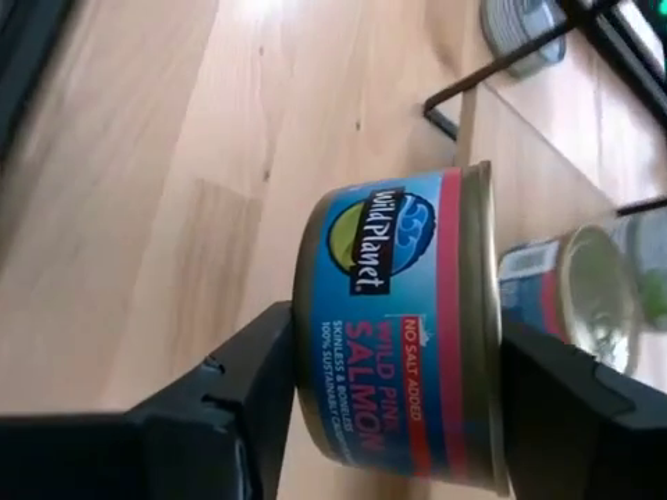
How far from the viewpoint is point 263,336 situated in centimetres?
8.6

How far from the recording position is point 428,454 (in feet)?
0.299

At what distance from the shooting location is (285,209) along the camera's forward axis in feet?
0.759

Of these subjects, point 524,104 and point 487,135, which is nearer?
point 487,135

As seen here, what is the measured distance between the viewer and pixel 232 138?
22.0cm

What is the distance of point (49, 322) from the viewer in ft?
0.531

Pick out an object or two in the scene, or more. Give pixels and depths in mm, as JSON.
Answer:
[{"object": "tin", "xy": [398, 318], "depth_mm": 87}]

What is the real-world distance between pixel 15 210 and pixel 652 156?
2.343 feet

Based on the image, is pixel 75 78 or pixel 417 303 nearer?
pixel 417 303

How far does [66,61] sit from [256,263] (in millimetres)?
114

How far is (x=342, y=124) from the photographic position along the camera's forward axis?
266mm

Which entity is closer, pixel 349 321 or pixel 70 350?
pixel 349 321

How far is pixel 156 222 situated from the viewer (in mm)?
191

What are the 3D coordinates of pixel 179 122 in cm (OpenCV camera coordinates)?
(-6.9, -5.8, 20.5)

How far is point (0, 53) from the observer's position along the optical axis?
0.162 meters

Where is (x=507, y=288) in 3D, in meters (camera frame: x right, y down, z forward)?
(0.094, 0.021, 0.243)

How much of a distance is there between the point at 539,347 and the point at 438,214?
3.1 centimetres

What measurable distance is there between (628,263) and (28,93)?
0.344 meters
